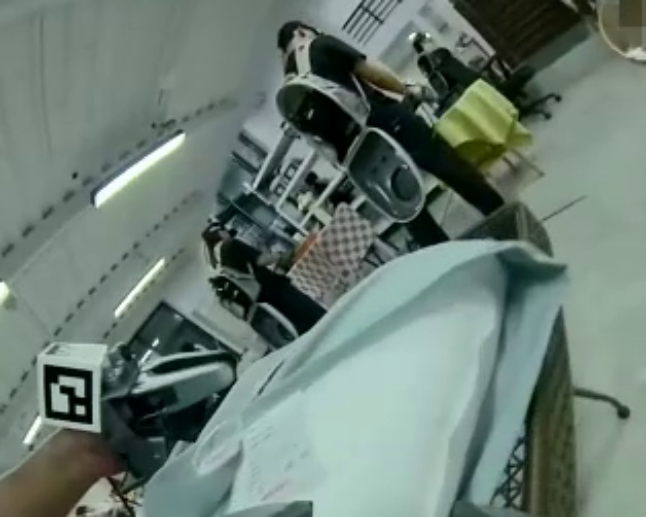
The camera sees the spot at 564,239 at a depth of 47.2 in.
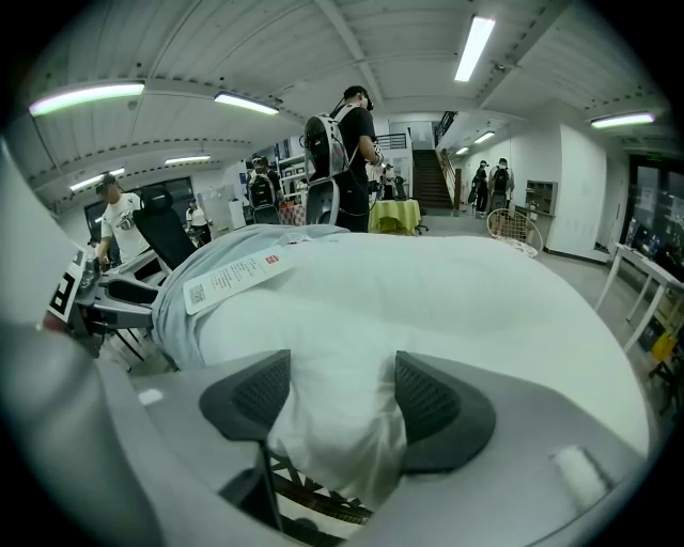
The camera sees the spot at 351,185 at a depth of 41.1 in.
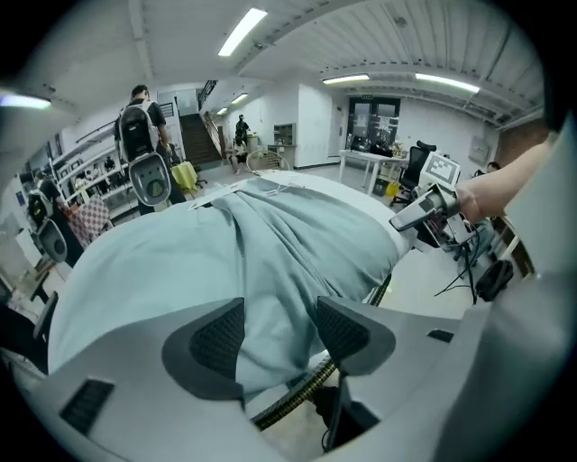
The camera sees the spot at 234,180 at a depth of 122.0 in.
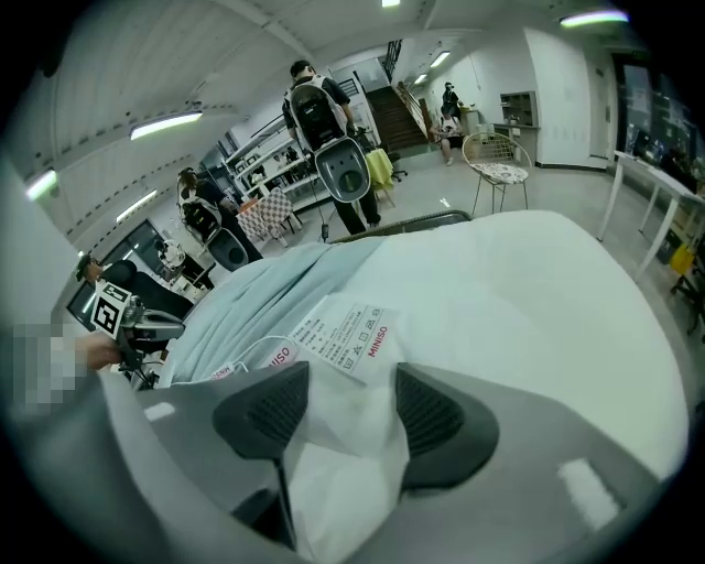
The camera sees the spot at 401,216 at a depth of 70.0 in.
